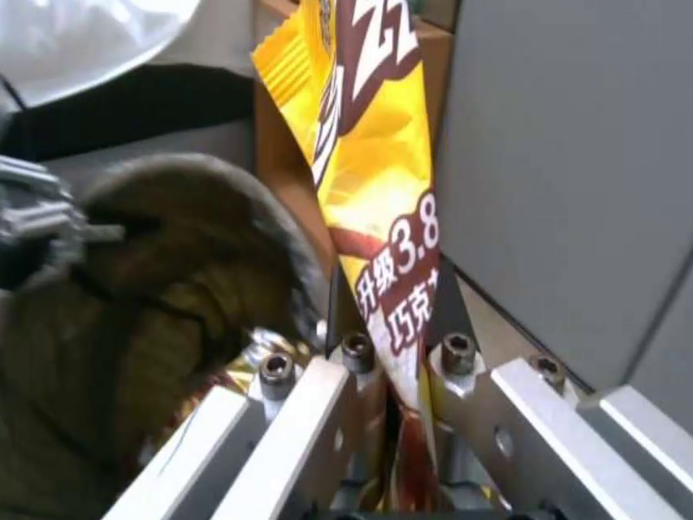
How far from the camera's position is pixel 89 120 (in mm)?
888

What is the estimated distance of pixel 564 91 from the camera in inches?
29.09

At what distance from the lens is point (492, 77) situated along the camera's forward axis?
855 millimetres

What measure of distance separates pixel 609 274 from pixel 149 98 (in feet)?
3.443

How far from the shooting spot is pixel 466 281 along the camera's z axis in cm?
106.6

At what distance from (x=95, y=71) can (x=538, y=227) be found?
0.974m

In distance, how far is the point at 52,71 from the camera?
0.783 metres

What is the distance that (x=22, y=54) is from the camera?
75.2 cm

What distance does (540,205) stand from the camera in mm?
834

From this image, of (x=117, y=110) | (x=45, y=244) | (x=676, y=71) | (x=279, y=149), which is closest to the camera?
(x=45, y=244)

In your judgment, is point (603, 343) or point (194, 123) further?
point (194, 123)

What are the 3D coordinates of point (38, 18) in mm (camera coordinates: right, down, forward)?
(-596, -351, 751)

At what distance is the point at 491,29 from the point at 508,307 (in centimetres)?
48.5

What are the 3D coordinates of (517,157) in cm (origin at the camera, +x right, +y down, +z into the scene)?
(37.0, -16.8, 85.1)

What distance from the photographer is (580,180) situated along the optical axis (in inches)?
29.68

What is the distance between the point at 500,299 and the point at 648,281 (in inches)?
13.03

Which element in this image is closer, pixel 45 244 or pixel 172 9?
pixel 45 244

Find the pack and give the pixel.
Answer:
(373, 161)
